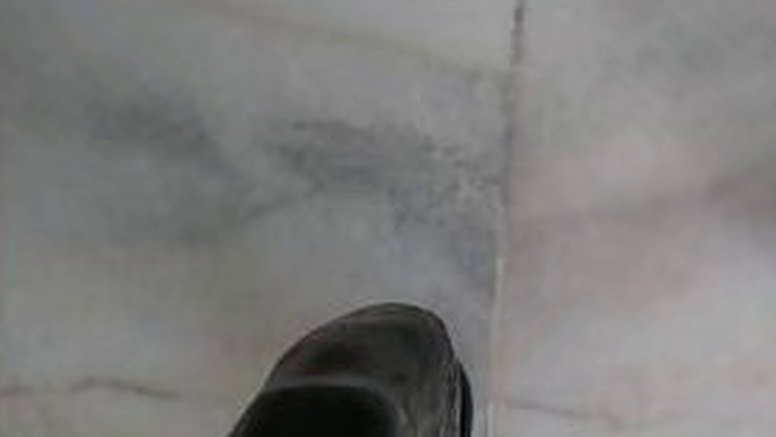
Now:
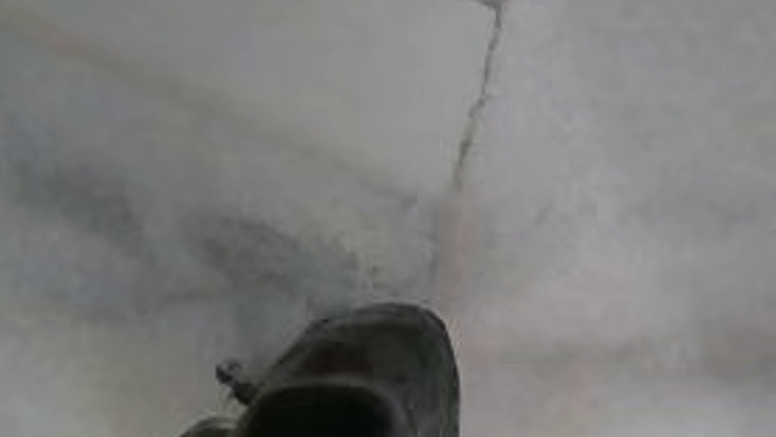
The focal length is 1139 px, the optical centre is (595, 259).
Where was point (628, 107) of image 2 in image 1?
out of view
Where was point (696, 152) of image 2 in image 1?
out of view
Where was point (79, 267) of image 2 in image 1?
[168, 193]
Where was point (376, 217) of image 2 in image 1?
[445, 96]
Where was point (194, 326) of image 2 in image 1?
[287, 233]
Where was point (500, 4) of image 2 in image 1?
out of view
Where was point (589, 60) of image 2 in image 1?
out of view
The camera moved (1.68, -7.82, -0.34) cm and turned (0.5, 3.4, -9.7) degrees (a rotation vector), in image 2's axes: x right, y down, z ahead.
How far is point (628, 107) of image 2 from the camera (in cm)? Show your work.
Match in image 1: out of view, so can't triangulate
Depth: about 65.5 cm
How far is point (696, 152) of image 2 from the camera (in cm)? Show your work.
Match in image 1: out of view, so can't triangulate
Depth: about 66.2 cm
